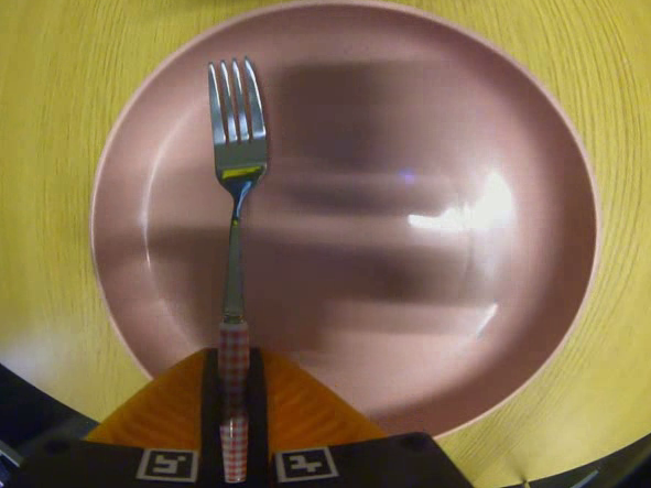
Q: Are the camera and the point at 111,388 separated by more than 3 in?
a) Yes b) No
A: a) Yes
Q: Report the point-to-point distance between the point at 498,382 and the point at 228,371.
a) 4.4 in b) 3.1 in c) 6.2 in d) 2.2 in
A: a) 4.4 in
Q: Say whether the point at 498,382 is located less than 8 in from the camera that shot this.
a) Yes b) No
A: a) Yes
